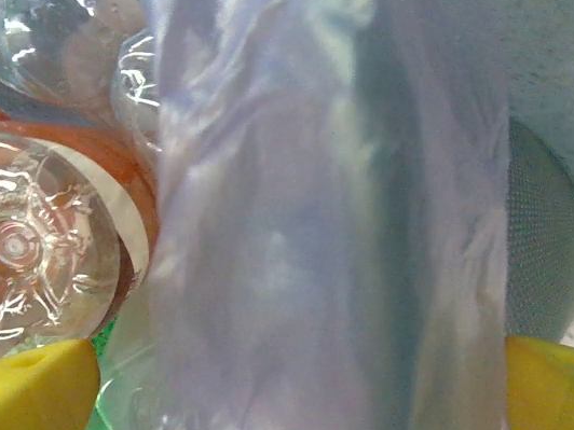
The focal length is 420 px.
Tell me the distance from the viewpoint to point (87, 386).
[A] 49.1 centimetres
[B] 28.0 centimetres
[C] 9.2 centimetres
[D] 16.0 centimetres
[C]
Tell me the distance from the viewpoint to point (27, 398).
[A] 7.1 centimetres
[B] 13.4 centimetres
[A]
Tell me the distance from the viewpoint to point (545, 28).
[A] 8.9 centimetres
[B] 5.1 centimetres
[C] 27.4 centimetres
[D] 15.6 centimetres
[C]
